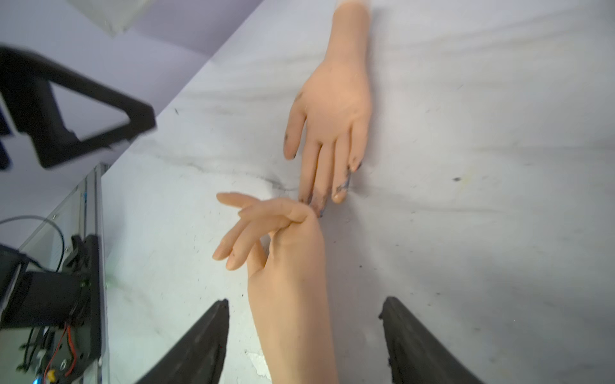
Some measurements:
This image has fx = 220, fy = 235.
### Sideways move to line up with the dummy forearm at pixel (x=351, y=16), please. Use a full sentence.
The TCP must translate sideways to align with the dummy forearm at pixel (x=351, y=16), by 5.3 cm right.

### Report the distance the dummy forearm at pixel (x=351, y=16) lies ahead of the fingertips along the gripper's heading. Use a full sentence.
In the pointing direction, the distance still to close between the jaws and the dummy forearm at pixel (x=351, y=16) is 24.5 cm.

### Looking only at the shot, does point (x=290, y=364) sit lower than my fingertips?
Yes.

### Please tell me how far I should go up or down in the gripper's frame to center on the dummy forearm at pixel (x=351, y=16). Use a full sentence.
The gripper-frame vertical offset from the gripper line to the dummy forearm at pixel (x=351, y=16) comes out to 14.3 cm up.

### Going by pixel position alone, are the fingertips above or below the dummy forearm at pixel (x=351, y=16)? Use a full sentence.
In the photo, the fingertips are below the dummy forearm at pixel (x=351, y=16).

